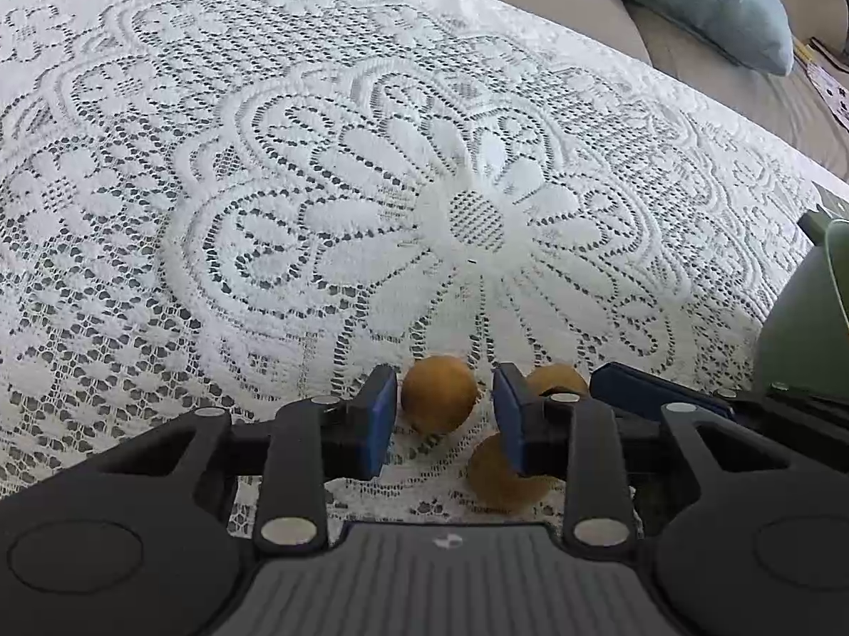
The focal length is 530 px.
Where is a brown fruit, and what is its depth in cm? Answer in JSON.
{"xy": [439, 393], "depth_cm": 16.0}
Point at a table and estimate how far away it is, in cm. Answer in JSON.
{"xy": [160, 132], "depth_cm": 20.3}
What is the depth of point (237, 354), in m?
0.161
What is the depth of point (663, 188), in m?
0.336
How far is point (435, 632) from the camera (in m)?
0.043
